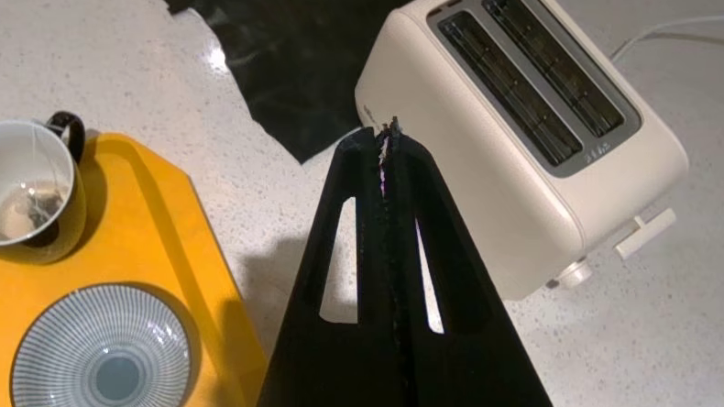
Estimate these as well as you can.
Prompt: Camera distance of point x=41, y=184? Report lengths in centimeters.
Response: 44 centimeters

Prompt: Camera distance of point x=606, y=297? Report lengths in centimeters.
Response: 55 centimeters

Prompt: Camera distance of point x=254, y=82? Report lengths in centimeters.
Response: 55 centimeters

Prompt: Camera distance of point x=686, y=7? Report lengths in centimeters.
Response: 70 centimeters

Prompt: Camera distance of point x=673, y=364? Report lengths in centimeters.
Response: 53 centimeters

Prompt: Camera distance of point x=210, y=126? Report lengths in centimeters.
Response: 53 centimeters

